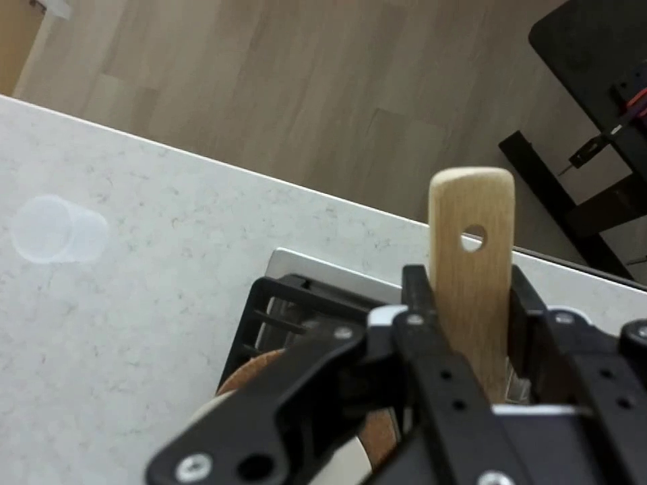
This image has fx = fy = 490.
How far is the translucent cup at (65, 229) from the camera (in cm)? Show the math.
Physical size ≈ 11.6 cm
Edge pixels: (10, 229), (107, 229)
Size in pixels = 107 − 10 = 97 px
Depth = focal length × physical size ÷ size in pixels = 490 × 11.6 ÷ 97 = 58.6 cm
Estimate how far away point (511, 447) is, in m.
0.076
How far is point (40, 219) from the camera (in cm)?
56.6
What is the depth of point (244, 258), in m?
0.536
